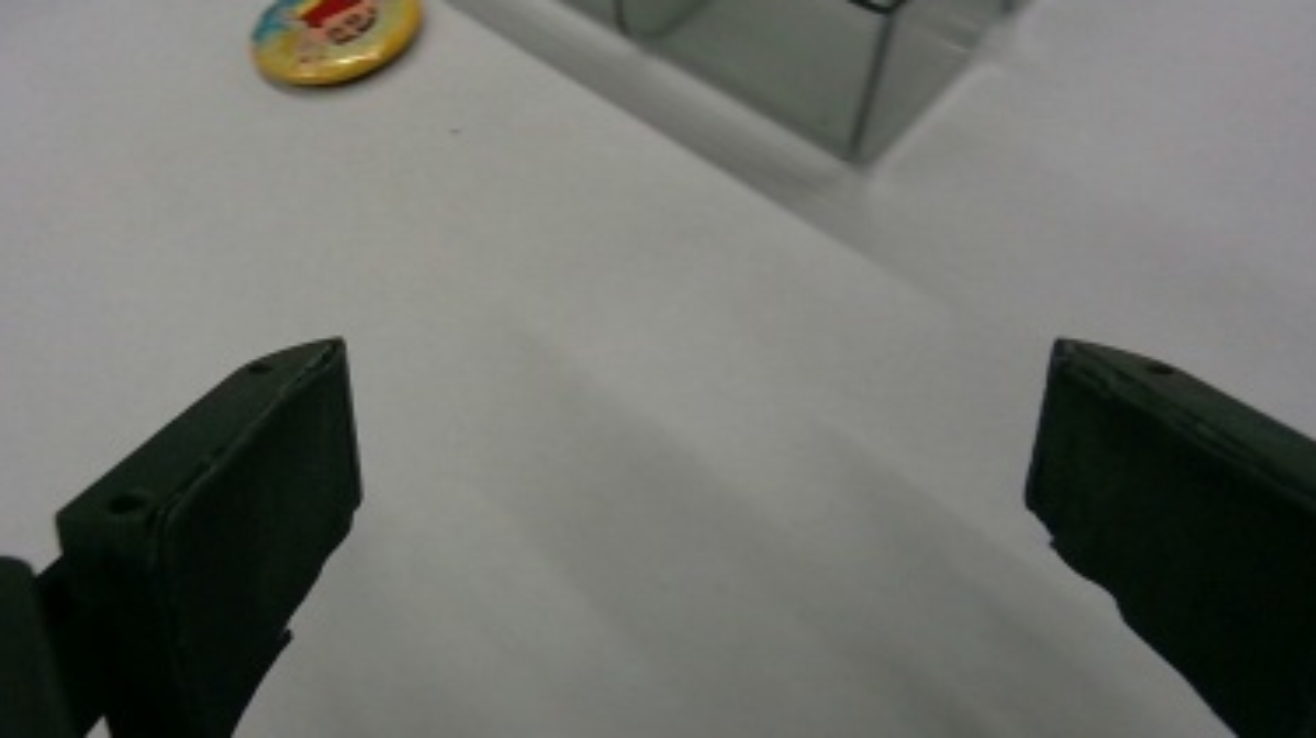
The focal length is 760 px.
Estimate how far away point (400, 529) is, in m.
0.12
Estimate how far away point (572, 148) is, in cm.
16.7
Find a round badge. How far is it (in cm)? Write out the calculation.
Pixel: (337, 29)
Opposite edges: (257, 27), (418, 27)
Apparent size = 418 - 257 = 161 px
True size ≈ 4.2 cm
Depth = focal length * true size / apparent size = 760 * 4.2 / 161 = 19.8 cm
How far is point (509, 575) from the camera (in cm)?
12.0
